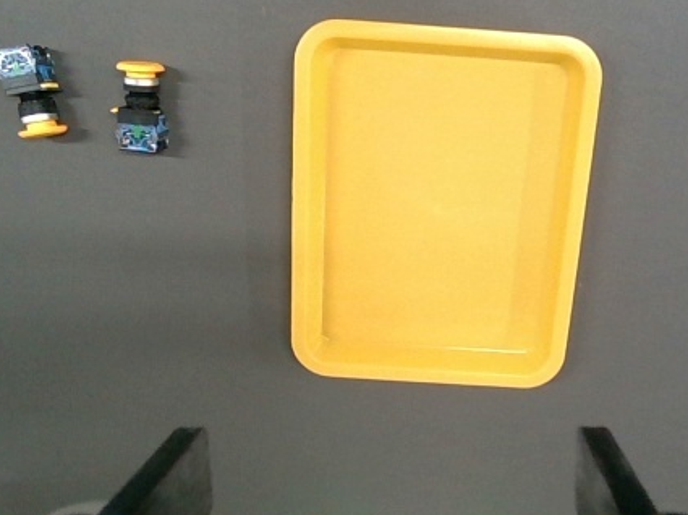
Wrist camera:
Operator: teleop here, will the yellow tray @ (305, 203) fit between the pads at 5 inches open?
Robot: no
